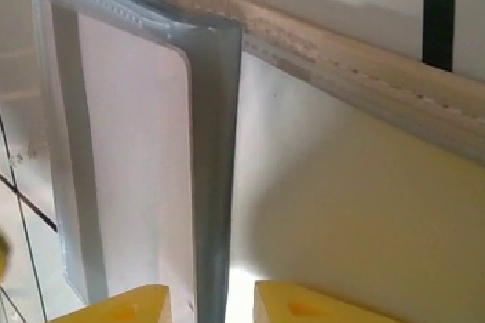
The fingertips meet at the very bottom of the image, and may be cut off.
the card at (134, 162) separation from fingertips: 4 centimeters
